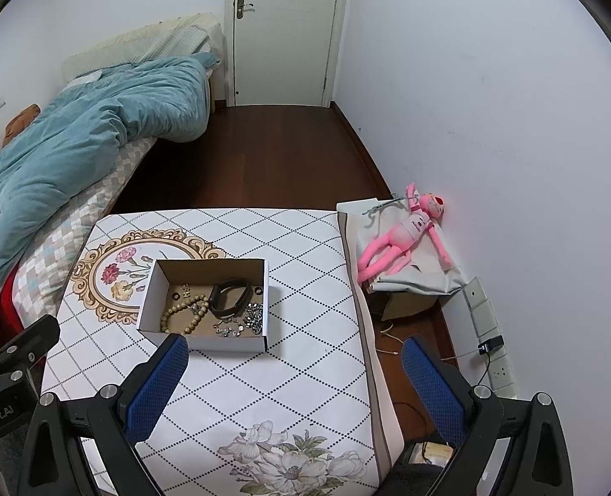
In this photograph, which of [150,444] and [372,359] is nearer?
[150,444]

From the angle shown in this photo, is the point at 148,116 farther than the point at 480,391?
Yes

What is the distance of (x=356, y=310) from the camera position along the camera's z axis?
1.385ft

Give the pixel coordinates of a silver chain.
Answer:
[254, 314]

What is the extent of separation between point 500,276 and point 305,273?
0.55m

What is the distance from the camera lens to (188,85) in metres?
1.07

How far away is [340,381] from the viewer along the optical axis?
33.3cm

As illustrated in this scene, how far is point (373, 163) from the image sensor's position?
1.43 meters

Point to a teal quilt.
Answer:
[67, 126]

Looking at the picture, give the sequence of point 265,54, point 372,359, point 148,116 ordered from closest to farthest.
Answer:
1. point 372,359
2. point 148,116
3. point 265,54

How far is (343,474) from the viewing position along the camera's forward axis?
0.24 m

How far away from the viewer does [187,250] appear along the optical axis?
0.45 meters

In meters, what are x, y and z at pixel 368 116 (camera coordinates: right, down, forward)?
(0.391, -0.804, 1.396)

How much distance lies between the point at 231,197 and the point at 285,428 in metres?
1.12

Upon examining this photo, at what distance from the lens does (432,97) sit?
2.483 ft

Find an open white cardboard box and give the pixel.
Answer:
(147, 305)

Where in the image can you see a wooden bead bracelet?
[181, 312]

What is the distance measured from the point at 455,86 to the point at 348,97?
4.140 feet

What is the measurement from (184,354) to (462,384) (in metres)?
0.11

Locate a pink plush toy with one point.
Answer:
(405, 239)

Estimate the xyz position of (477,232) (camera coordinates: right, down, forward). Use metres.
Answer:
(0.517, -0.054, 0.648)

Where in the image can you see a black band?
(229, 298)

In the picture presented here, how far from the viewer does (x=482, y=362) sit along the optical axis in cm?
58.9
